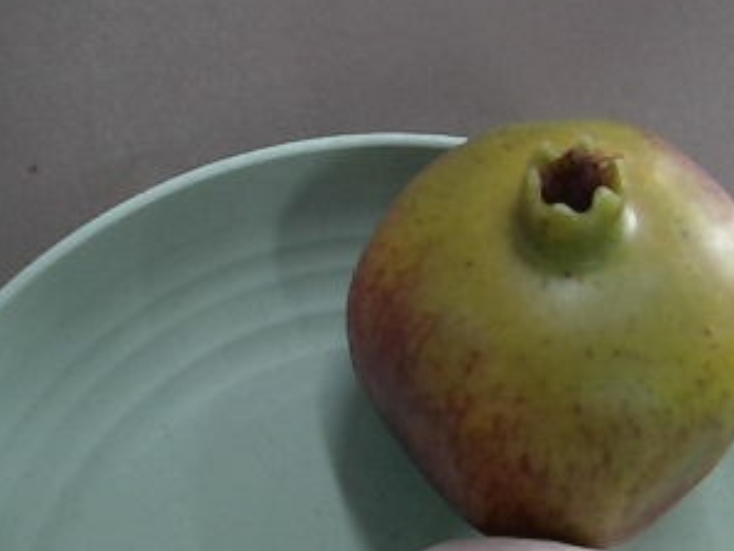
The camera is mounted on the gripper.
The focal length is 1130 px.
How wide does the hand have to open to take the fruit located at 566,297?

~7.0 cm

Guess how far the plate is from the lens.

~22.8 cm

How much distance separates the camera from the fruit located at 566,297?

~18.0 cm

